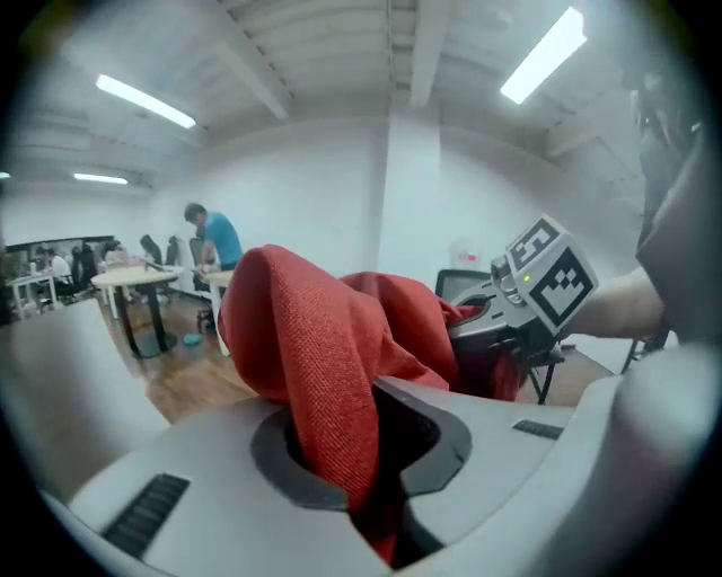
Which lies at a shorter distance from the camera: the surface at (287, 185) or the surface at (472, 159)?
Answer:
surface at (472, 159)
Which lies at a shorter distance from the camera: the surface at (467, 339) or the surface at (434, 243)?
Answer:
surface at (467, 339)
How far off is the surface at (472, 159) from the surface at (287, 185) (m)?
Answer:
2.2
What's the camera depth reading for the surface at (260, 150) (m)?
Answer:
1.7
Check whether the distance from the camera to the surface at (403, 267) exceeds 2.1 m. (Y/N)
Answer:
N
What is the Euclidean distance between the surface at (382, 176) and the surface at (467, 339) (m)?
Answer:
2.0
depth of the surface at (382, 176)
In m, please.
Answer:
1.7
